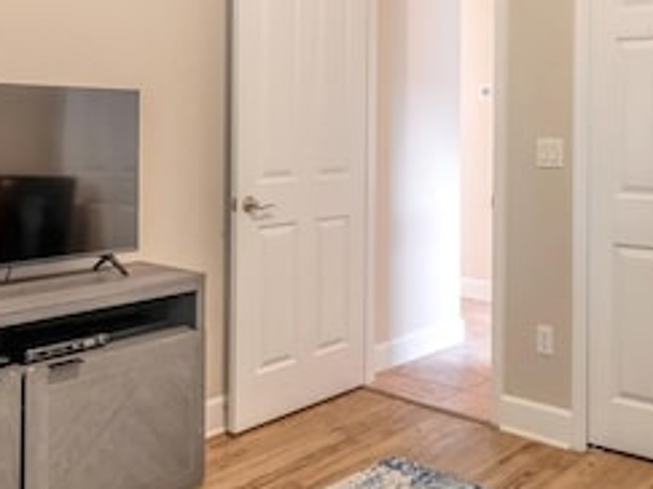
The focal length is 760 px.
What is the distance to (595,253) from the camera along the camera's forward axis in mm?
2918

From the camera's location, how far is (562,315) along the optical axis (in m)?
3.06

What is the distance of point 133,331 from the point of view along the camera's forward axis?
9.01ft

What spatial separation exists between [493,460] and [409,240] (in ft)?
4.72

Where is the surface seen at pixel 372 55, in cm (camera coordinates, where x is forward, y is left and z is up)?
(362, -23, 92)

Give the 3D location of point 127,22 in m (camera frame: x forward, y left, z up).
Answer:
(3.01, 0.73, 0.86)

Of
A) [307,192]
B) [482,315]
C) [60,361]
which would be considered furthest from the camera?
[482,315]

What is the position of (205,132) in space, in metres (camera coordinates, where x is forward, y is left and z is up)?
(3.29, 0.47, 0.48)

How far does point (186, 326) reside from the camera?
2.81 m

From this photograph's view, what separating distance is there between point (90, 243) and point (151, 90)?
69cm

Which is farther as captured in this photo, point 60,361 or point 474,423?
point 474,423

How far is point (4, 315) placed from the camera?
2.39 meters

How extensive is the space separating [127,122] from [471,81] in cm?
323

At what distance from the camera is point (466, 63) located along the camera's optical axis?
544 centimetres

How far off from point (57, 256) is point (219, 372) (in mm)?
969

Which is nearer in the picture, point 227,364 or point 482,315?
point 227,364

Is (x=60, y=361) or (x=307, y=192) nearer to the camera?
(x=60, y=361)

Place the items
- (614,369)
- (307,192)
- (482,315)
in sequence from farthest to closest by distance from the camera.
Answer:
(482,315) → (307,192) → (614,369)

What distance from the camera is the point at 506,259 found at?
10.5 ft

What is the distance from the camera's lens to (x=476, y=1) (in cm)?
535

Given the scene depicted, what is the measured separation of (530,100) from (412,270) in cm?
143

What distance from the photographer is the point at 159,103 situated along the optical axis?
3141mm

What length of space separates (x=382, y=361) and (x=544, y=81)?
1783 mm
